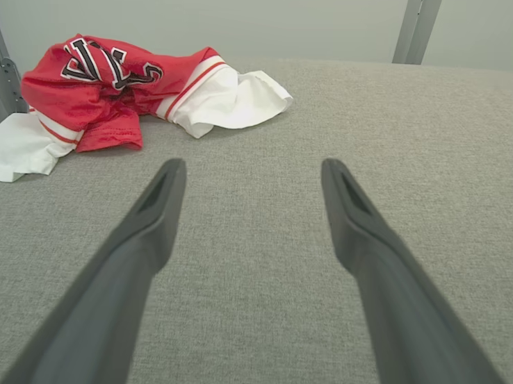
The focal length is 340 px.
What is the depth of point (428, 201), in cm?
26.0
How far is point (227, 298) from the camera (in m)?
0.205
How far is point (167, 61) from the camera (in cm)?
31.1
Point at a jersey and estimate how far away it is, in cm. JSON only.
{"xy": [99, 82], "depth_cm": 30.8}
